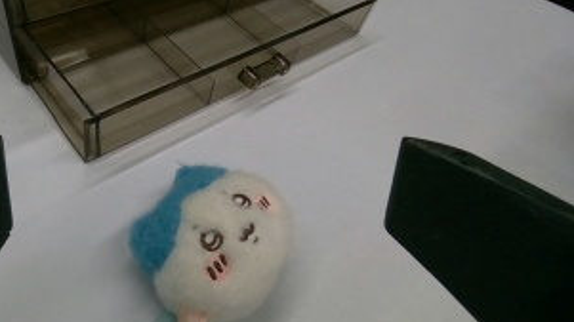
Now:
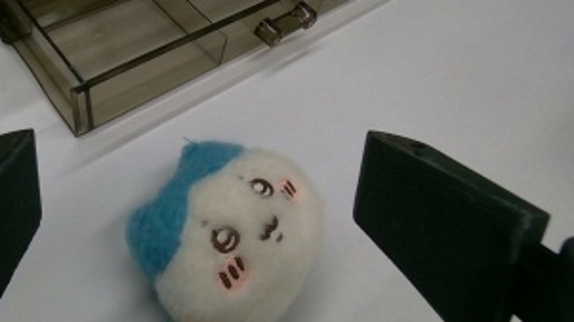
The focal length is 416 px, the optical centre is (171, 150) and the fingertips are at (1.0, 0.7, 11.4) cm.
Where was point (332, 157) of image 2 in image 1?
[304, 181]
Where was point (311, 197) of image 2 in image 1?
[282, 209]
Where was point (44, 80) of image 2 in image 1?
[58, 115]
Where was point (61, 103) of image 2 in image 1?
[73, 134]
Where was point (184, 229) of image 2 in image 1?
[177, 232]
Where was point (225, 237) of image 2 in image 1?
[212, 239]
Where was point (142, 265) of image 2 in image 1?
[143, 264]
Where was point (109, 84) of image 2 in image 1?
[115, 118]
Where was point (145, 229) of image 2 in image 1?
[146, 233]
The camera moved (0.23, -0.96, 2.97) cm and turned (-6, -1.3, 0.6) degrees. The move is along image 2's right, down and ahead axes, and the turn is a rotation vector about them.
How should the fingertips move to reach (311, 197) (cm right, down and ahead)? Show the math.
In image 1: (282, 209)
Lens distortion: small
Corrected for the turn = (282, 209) rotated by (6, 1.3, -0.6) degrees = (291, 164)
Disparity in y = 164 − 197 = -33 px
Pixels from centre = 164 − 150 = 14 px
Depth = (focal length × move down − pixels from centre × move ahead) ÷ disparity = (416 × (-0.96) − 14 × 2.97) ÷ (-33) = (-399.36 − 41.58) ÷ (-33) = -440.94 ÷ (-33) = 13.4 cm
Right of the camera = (x − centre x) × depth ÷ focal length = (311 − 171) × 13.4 ÷ 416 = 4.5 cm
Down from the camera = (y − centre y) × depth ÷ focal length = (197 − 150) × 13.4 ÷ 416 = 1.5 cm
Offset = (right, down, depth) − fingertips = (4.5, 1.5, 13.4) − (1.0, 0.7, 11.4) = (3.5, 0.8, 2.0) cm
Between the fingers? no
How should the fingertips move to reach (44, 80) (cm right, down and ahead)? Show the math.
In image 1: (58, 115)
Lens distortion: small
Corrected for the turn = (58, 115) rotated by (6, 1.3, -0.6) degrees = (66, 72)
Disparity in x = 66 − 44 = 22 px
Pixels from centre = 66 − 171 = -105 px
Depth = (focal length × move right − pixels from centre × move ahead) ÷ disparity = (416 × 0.23 − (-105) × 2.97) ÷ 22 = (95.68 − (-311.85)) ÷ 22 = 407.53 ÷ 22 = 18.5 cm
Right of the camera = (x − centre x) × depth ÷ focal length = (44 − 171) × 18.5 ÷ 416 = -5.6 cm
Down from the camera = (y − centre y) × depth ÷ focal length = (80 − 150) × 18.5 ÷ 416 = -3.1 cm
Offset = (right, down, depth) − fingertips = (-5.6, -3.1, 18.5) − (1.0, 0.7, 11.4) = (-6.6, -3.8, 7.1) cm
Between the fingers? no
